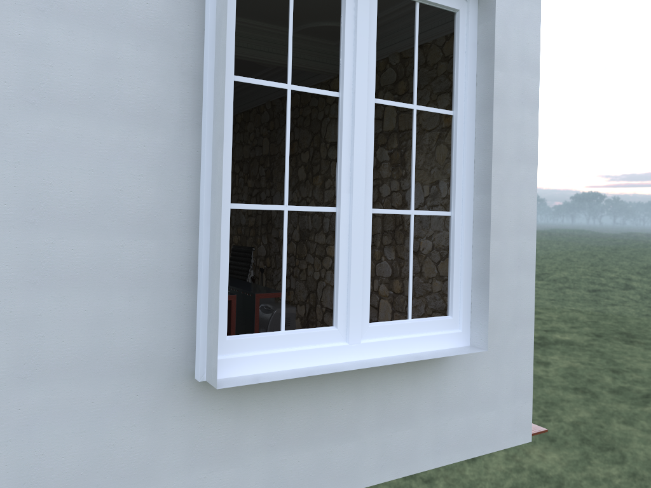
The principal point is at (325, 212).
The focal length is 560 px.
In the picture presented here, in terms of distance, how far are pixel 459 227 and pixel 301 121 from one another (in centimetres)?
348

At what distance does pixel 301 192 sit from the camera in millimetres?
6186

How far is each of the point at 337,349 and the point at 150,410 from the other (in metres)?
0.85

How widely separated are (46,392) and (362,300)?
4.58 ft

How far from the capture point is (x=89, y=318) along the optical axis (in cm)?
220

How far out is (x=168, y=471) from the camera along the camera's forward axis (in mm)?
2364

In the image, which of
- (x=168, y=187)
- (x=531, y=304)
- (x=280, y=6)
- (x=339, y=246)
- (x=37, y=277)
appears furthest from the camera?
(x=280, y=6)

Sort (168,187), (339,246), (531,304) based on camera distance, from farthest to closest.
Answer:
(531,304), (339,246), (168,187)

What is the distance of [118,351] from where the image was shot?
7.41 ft

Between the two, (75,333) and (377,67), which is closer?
(75,333)

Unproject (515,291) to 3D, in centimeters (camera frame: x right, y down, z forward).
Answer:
(117, 49, 347)

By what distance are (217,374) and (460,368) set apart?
153cm

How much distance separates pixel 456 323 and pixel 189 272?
148 centimetres

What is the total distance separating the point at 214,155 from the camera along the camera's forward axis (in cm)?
229

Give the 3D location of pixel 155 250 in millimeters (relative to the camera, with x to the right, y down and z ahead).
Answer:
(-704, 158, 2332)

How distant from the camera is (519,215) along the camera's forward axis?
3.48 meters

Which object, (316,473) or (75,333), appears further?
(316,473)

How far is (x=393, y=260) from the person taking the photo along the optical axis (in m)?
4.76

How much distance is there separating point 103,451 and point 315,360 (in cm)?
94

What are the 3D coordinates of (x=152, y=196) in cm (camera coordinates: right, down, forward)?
(-72, -7, 232)

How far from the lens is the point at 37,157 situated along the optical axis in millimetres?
2104

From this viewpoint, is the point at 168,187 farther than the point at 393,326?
No

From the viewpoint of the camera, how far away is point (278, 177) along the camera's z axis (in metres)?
6.68
